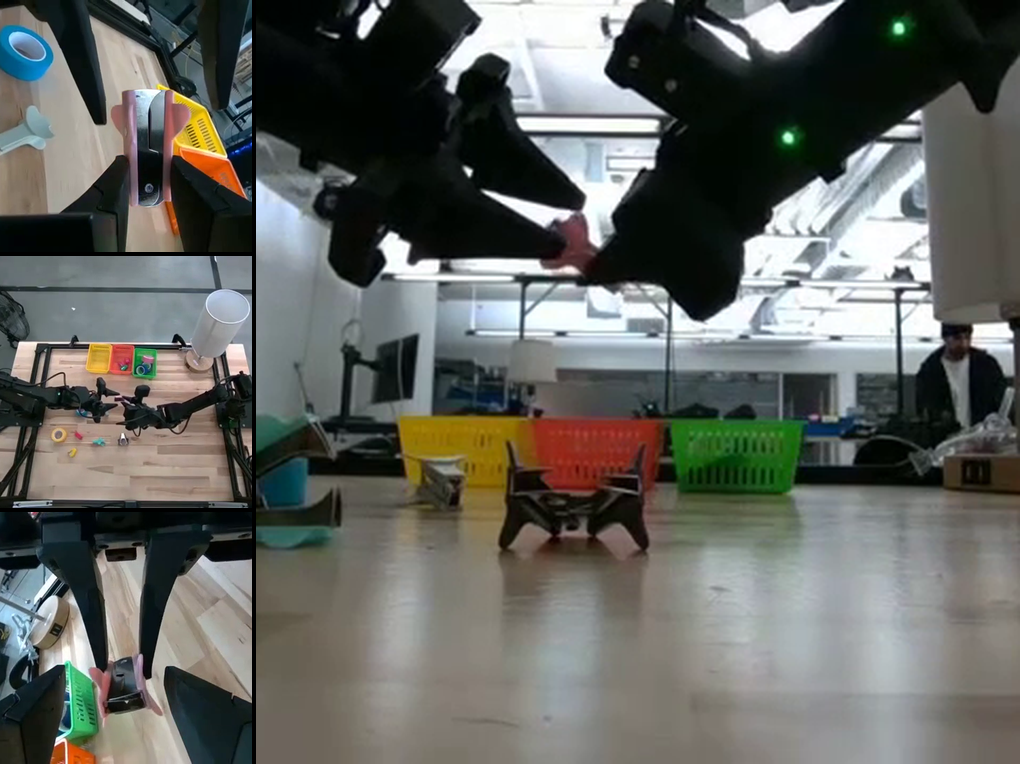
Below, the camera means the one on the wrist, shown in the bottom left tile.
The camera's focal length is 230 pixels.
Teleop check: in the wrist view, should I jog up or down to line up with the remover at pixel 122,685, and how far?
0.1 cm down.
Determine the left-right offset of the remover at pixel 122,685 from the fingertips.
0.1 cm to the right.
